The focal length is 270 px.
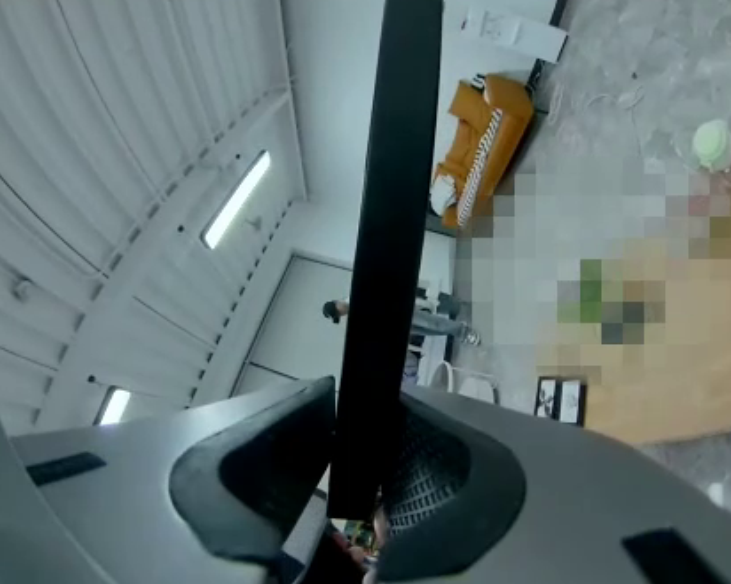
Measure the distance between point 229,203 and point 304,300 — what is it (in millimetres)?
1925

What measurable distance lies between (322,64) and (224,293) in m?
2.917

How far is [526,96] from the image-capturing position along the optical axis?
71.64 inches

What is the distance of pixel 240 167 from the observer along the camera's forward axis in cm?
254.8

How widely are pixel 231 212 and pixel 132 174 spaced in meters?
0.871

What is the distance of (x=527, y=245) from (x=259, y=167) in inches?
99.47

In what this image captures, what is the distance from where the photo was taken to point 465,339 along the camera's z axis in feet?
8.955

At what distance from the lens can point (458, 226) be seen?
3165mm

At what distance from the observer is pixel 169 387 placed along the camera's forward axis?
2.396 m

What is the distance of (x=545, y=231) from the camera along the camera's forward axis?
171.1 cm

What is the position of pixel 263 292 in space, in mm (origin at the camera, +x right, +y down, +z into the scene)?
(-1391, 21, 3531)

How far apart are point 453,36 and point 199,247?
321.0 centimetres

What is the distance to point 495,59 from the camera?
1.837 m

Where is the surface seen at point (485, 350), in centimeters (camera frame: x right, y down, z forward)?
(108.9, 55.4, 235.7)

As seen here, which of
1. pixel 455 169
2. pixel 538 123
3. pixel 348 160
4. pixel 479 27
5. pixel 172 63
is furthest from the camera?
pixel 348 160

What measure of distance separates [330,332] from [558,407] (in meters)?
3.060

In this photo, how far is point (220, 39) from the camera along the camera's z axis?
4.883 ft

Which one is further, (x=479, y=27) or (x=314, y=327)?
(x=314, y=327)

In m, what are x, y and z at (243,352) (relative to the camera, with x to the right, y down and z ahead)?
(-1.512, 0.787, 3.199)

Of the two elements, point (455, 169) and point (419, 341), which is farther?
point (419, 341)

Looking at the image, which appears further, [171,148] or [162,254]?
[162,254]

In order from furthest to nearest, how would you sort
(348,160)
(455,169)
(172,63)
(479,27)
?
(348,160) > (455,169) > (479,27) > (172,63)

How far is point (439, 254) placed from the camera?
12.845 ft
